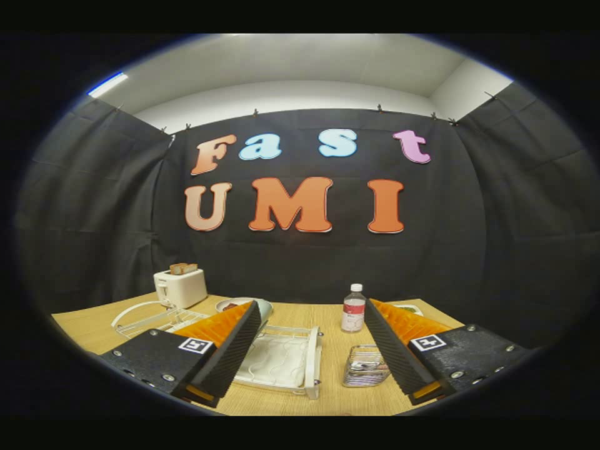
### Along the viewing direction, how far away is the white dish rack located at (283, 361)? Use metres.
I'd estimate 0.342 m.

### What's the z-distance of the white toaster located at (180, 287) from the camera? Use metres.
Close to 0.559 m.

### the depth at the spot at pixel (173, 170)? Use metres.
Estimated at 0.943 m.

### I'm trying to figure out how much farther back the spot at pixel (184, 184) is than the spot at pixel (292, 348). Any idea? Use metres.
0.528 m, approximately.

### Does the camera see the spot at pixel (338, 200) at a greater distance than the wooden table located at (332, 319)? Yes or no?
yes

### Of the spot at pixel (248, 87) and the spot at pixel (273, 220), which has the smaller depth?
I'd say the spot at pixel (273, 220).

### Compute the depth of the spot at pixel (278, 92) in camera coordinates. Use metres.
About 1.086 m.

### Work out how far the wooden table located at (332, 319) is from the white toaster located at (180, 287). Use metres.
Roughly 0.516 m in a straight line.

